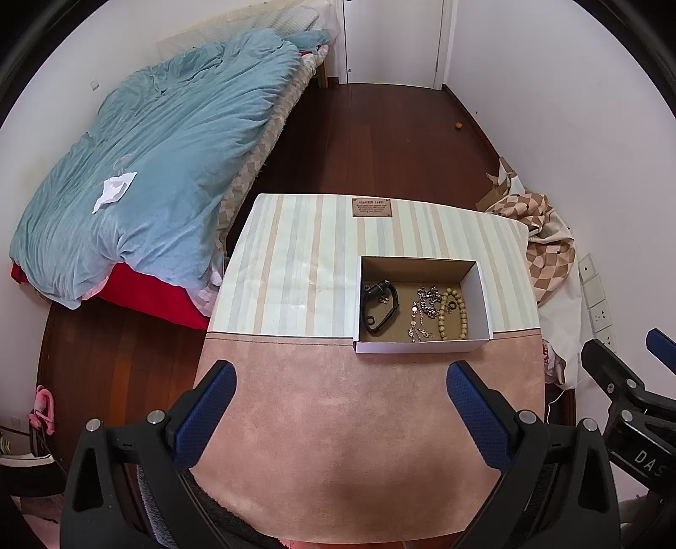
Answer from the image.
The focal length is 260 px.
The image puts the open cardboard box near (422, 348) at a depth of 32 cm.
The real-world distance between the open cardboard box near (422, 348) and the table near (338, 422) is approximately 15 cm.
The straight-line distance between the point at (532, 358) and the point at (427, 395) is 20 cm.
